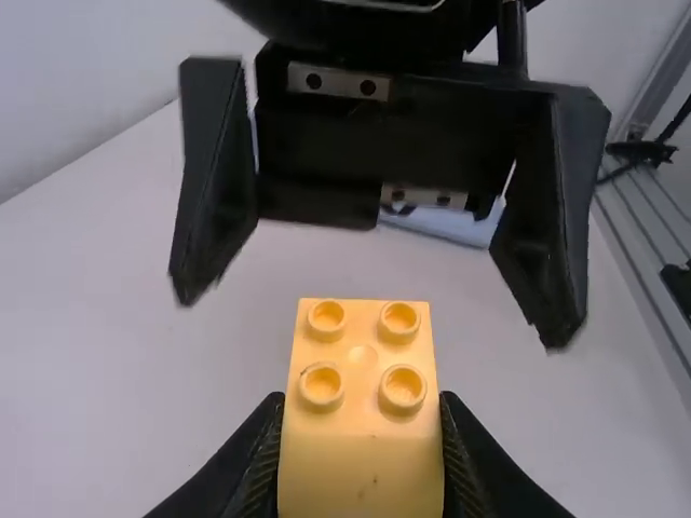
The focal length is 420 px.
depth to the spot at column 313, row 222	181 millimetres
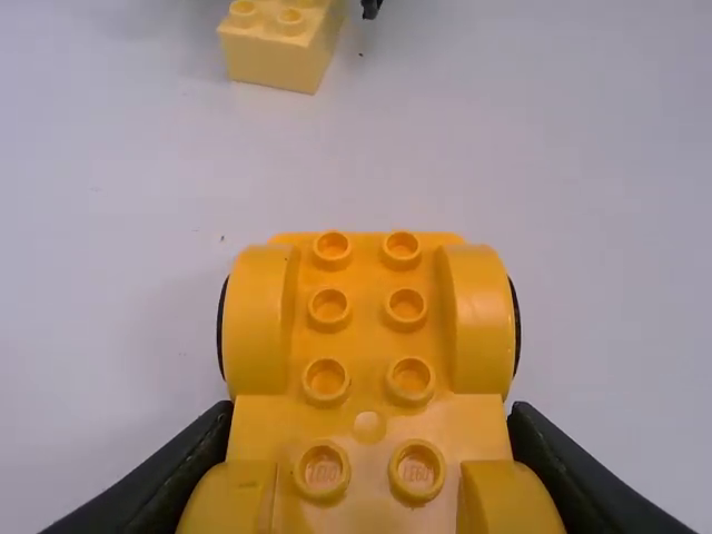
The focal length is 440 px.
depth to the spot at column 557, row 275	123 millimetres
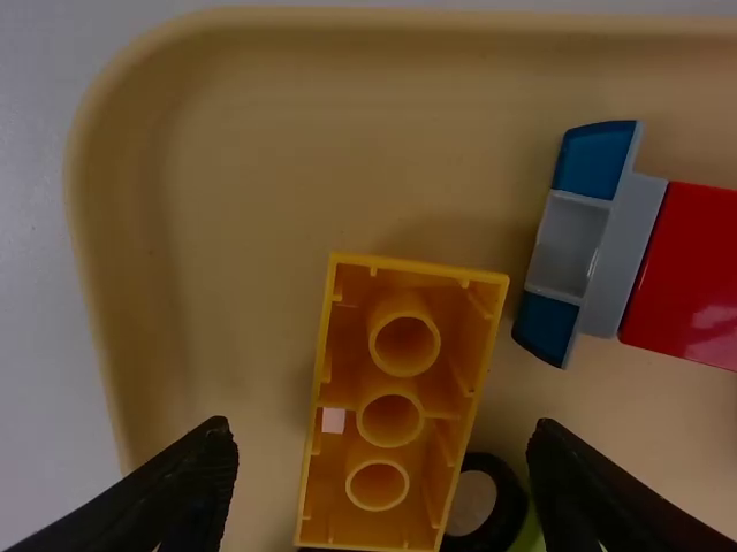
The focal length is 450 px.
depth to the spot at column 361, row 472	98 millimetres
